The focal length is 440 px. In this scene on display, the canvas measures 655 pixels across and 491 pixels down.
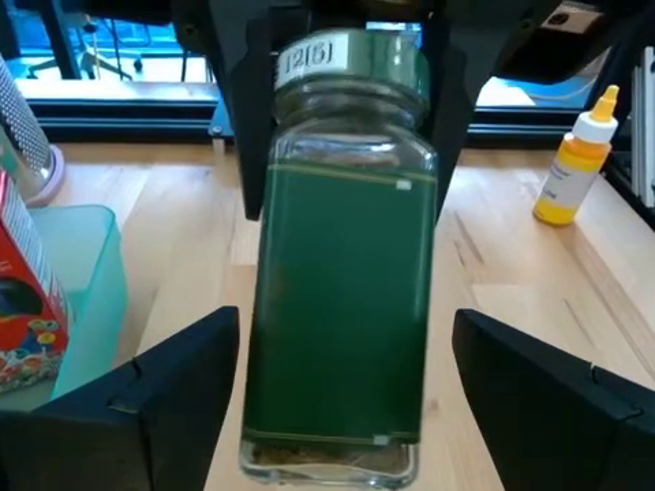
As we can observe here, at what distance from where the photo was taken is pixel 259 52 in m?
0.115

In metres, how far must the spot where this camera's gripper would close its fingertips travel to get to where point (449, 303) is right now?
0.236

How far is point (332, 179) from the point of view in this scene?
3.99 inches

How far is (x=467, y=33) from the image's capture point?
0.409ft

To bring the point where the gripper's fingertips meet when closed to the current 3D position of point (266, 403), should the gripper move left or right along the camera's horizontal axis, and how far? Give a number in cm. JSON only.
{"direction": "left", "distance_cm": 1.8}

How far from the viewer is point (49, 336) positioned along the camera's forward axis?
24.0 cm

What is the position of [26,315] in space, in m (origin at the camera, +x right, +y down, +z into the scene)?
(-0.160, 0.037, 0.224)

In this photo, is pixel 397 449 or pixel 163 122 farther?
pixel 163 122

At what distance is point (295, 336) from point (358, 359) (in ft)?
0.049

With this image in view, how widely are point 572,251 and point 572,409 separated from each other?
0.357 meters

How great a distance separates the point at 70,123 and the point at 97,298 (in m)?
0.335

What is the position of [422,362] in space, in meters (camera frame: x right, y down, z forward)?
(0.021, 0.027, 0.101)

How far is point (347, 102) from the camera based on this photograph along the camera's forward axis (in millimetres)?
106

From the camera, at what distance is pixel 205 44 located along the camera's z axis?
0.461ft

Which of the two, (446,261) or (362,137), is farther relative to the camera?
(446,261)

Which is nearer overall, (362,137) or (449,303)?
(362,137)

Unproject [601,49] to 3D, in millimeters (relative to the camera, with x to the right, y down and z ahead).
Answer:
(96, -69, 160)

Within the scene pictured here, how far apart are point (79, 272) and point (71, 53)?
6.346ft

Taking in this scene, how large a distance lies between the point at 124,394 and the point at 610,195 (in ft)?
1.652

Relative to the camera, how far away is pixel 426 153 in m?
0.107

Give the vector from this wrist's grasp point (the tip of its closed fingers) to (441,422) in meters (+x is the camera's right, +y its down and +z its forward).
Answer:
(0.061, 0.082, 0.148)

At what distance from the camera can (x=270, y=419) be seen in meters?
0.095

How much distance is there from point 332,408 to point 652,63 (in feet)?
1.681

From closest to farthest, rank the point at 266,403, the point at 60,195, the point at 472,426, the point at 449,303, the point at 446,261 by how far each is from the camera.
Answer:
the point at 266,403 < the point at 472,426 < the point at 449,303 < the point at 446,261 < the point at 60,195

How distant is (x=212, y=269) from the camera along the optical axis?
0.341 meters

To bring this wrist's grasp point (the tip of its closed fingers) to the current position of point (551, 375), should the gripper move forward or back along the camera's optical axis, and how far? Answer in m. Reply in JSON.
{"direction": "back", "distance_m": 0.038}

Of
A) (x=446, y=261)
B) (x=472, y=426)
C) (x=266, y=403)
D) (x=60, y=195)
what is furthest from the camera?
(x=60, y=195)
